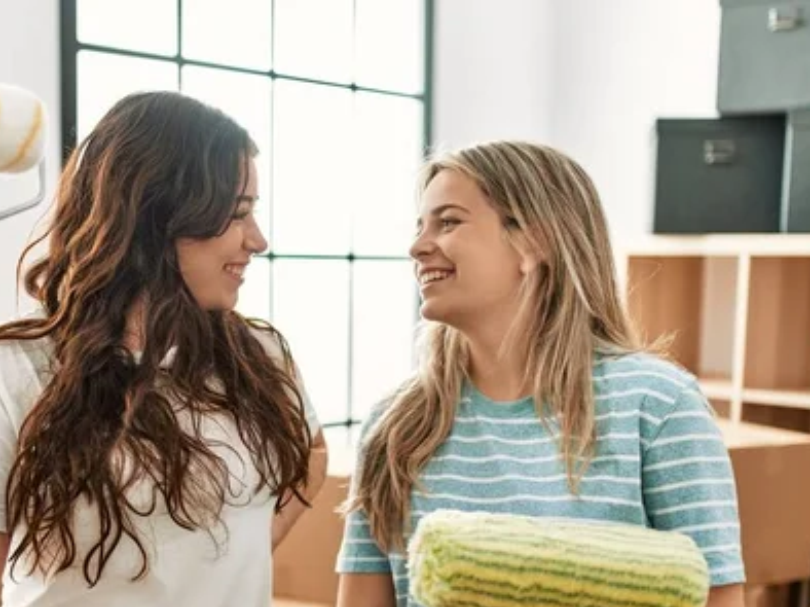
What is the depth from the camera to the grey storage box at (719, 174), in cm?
269.7
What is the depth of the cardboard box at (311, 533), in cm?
219.1
